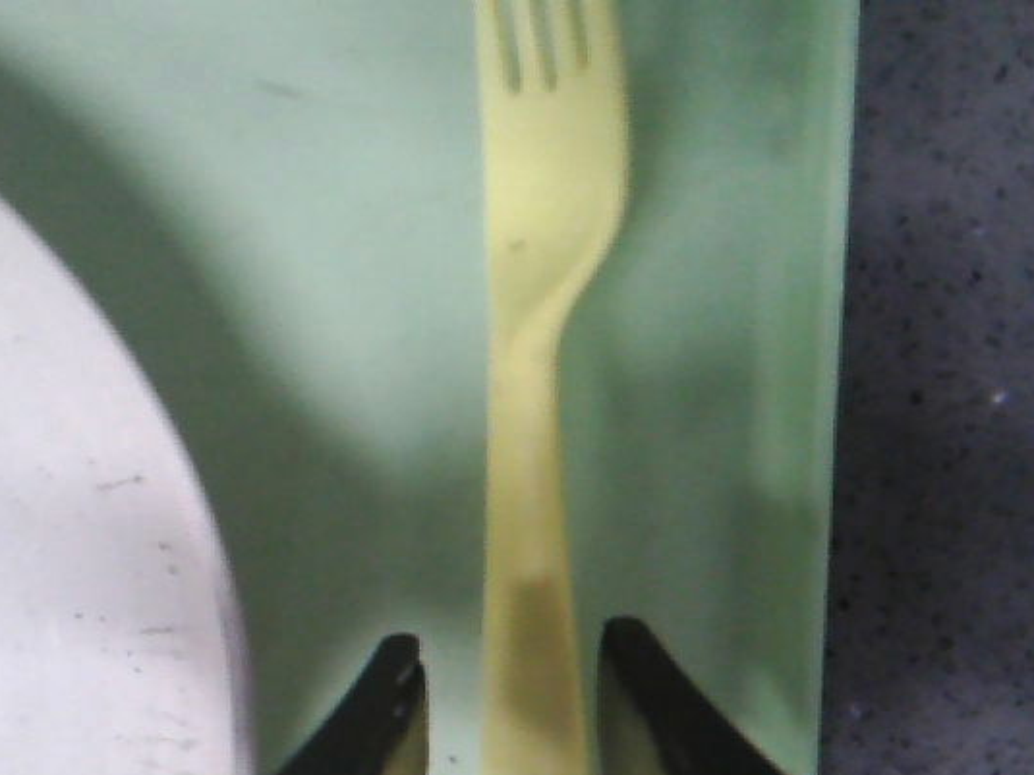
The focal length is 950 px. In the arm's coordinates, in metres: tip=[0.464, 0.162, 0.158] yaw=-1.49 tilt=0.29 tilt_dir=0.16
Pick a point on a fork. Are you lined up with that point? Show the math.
Fork: pixel (549, 53)
Spot straight below the gripper: (535, 648)
Gap right in the image ≈ 0.005 m
Gap up in the image ≈ 0.087 m
Image right, in the arm's axes = (cos(yaw), sin(yaw)) = (cos(-1.49), sin(-1.49)) = (0.081, -0.997)
Image up, in the arm's axes = (-sin(yaw), cos(yaw)) = (0.997, 0.081)
Move = gap right · image right + gap up · image up = 0.005 · (0.081, -0.997) + 0.087 · (0.997, 0.081) = (0.087, 0.002) m
New position = tip + move = (0.464, 0.162) + (0.087, 0.002) = (0.551, 0.164) m
Length of the move = √(0.087² + 0.002²) = 0.087 m
Lined up (within 0.02 m)? 0.087 ≥ 0.02, so no
